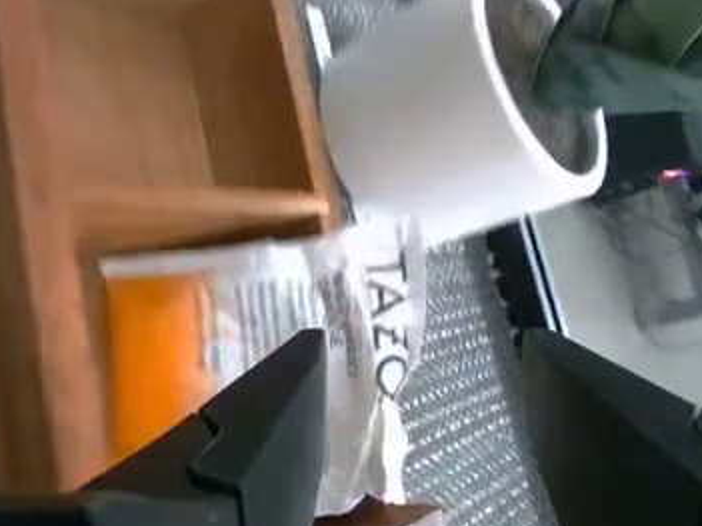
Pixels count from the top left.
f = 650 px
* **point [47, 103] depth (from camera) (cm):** 11
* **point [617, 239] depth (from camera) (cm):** 288
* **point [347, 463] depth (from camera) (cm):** 15
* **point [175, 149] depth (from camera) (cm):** 19
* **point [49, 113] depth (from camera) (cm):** 11
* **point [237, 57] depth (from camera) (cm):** 18
